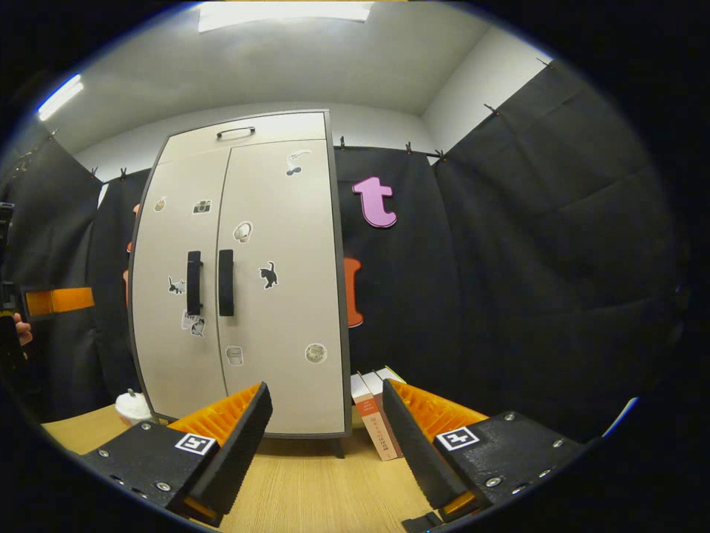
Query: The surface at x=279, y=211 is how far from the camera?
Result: 0.478 meters.
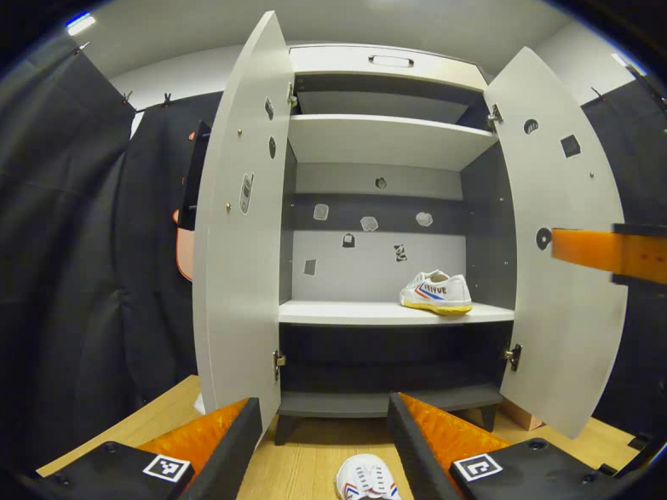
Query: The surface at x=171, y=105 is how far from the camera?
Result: 0.931 meters.
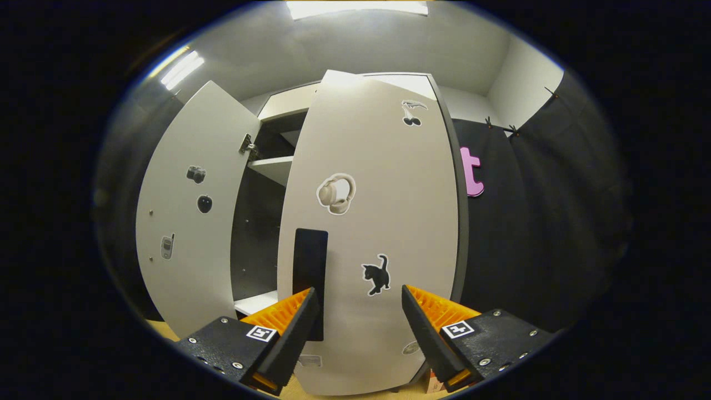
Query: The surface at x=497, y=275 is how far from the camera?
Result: 0.536 meters.
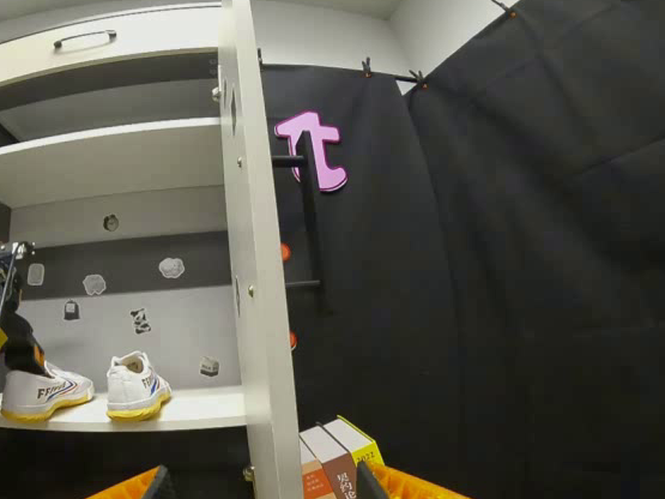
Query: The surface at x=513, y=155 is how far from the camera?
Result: 0.887 meters.
